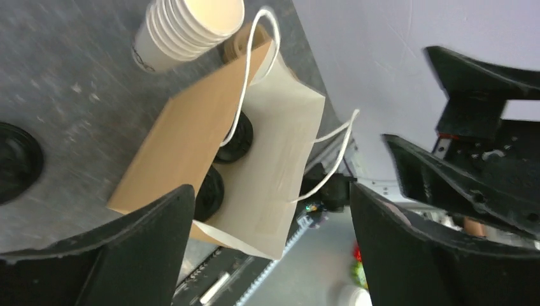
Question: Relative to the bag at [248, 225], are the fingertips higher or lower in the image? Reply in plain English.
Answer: The fingertips are higher in the image.

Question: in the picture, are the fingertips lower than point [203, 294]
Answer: No.

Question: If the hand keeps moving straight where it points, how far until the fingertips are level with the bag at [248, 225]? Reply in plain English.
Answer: That'd be 7 centimeters.

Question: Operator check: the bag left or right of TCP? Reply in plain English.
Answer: Easy: left.

